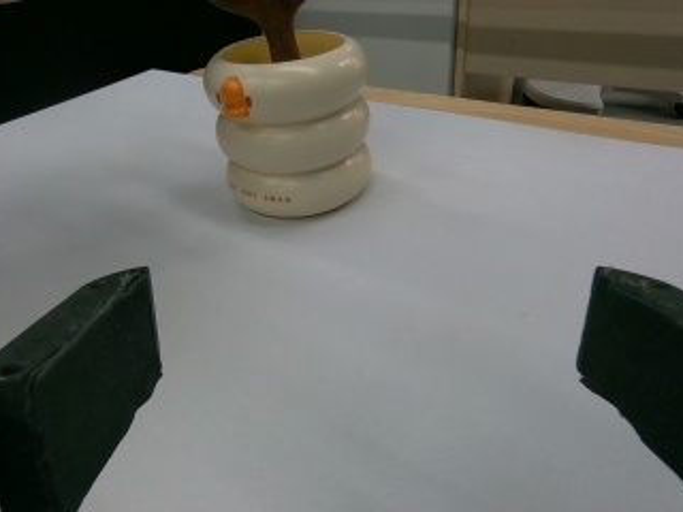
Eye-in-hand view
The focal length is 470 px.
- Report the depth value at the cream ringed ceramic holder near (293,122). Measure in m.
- About 0.27 metres
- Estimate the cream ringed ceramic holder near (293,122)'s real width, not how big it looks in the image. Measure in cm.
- About 10 centimetres
